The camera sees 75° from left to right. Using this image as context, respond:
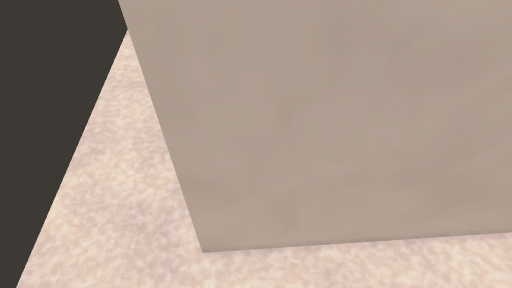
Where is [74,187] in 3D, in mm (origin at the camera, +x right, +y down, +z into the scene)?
(-1104, 265, 2046)

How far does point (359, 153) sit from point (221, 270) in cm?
91.3

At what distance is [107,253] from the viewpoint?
1.74 meters

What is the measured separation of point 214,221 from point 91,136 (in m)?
1.34

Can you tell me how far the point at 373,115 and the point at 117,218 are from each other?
58.75 inches

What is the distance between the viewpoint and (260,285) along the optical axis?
62.99 inches

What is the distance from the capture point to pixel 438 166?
1.30 metres

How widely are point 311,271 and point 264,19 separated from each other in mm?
1253

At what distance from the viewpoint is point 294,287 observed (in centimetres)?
158.8

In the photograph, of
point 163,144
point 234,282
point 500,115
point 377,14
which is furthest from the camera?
point 163,144

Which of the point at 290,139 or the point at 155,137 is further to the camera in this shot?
the point at 155,137

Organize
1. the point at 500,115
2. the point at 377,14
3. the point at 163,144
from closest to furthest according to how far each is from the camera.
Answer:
1. the point at 377,14
2. the point at 500,115
3. the point at 163,144

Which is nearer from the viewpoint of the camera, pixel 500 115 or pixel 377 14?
pixel 377 14

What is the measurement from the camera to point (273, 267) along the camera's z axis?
1658mm

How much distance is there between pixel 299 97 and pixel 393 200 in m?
0.75

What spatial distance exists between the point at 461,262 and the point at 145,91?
2376 mm

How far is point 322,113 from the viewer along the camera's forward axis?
1.07 meters

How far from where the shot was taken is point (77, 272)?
66.01 inches

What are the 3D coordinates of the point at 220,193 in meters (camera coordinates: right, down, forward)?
(-0.143, 0.200, 1.358)

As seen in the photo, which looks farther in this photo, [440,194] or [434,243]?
[434,243]

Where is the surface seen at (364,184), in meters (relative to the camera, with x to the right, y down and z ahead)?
(0.441, 0.165, 1.366)

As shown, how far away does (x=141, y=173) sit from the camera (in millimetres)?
2102

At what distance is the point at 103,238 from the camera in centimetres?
180.1
